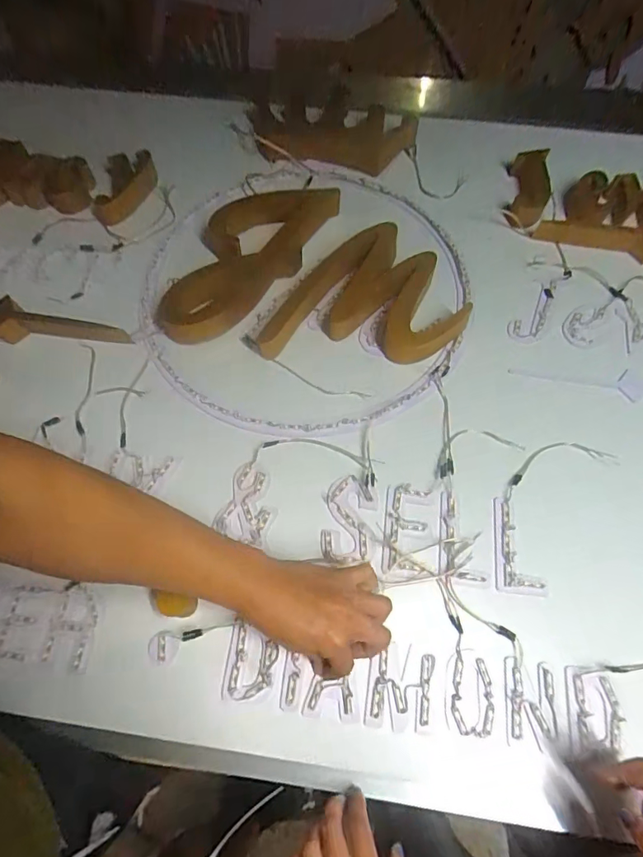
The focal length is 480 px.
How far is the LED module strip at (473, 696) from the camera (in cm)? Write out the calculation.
Edge pixels: (470, 649), (470, 737)
Physical size: about 9.2 cm
Size in the image = 737 - 649 = 88 px
Distance = focal length * physical size / size in the image = 480 * 9.2 / 88 = 50.2 cm
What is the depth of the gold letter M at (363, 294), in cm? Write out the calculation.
Edge pixels: (261, 328), (465, 328)
Physical size: about 29.3 cm
Size in the image = 465 - 261 = 204 px
Distance = focal length * physical size / size in the image = 480 * 29.3 / 204 = 68.9 cm
